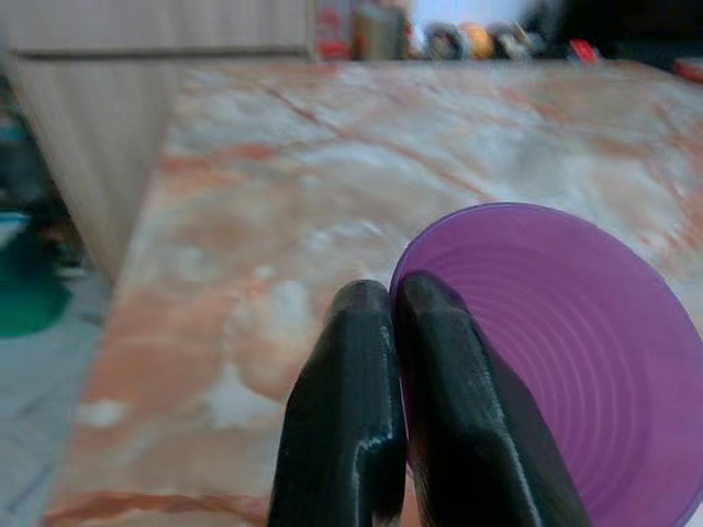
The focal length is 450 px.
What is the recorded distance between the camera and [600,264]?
0.394ft

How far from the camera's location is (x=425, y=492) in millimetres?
67

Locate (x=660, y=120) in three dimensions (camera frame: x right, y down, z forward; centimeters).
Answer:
(41.8, -19.8, 60.6)

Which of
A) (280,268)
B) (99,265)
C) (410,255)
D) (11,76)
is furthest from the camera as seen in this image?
(99,265)

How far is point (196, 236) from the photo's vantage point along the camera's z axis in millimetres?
335

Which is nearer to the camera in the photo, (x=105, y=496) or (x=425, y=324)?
(x=425, y=324)

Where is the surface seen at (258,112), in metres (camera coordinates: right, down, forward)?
(-0.122, -0.191, 0.558)

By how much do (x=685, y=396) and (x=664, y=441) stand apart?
12mm

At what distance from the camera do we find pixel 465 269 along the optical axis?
4.88 inches

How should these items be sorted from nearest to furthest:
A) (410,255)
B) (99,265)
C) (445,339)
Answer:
1. (445,339)
2. (410,255)
3. (99,265)

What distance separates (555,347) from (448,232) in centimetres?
4.5

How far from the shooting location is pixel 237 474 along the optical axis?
192 mm

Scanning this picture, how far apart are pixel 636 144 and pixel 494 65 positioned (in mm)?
398

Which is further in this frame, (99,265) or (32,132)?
(99,265)

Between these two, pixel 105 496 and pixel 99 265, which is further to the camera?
pixel 99 265

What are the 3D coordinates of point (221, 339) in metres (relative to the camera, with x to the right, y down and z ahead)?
(-0.077, 0.043, 0.253)

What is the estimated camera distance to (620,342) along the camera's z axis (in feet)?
0.380

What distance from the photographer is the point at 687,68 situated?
909 millimetres

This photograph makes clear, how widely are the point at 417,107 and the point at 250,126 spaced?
0.228 m

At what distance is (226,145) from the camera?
1.552ft

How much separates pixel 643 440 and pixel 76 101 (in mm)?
1018

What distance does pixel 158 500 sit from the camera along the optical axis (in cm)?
18.3

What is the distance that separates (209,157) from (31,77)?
63.0 cm
